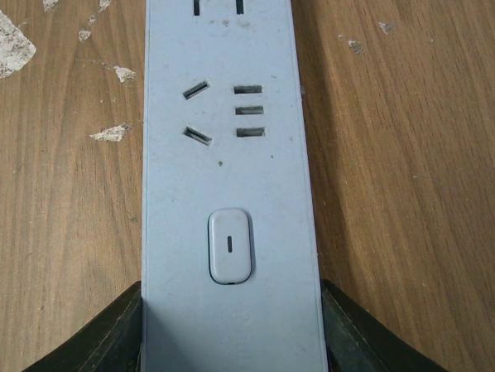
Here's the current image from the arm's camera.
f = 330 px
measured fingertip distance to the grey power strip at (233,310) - 0.7 in.
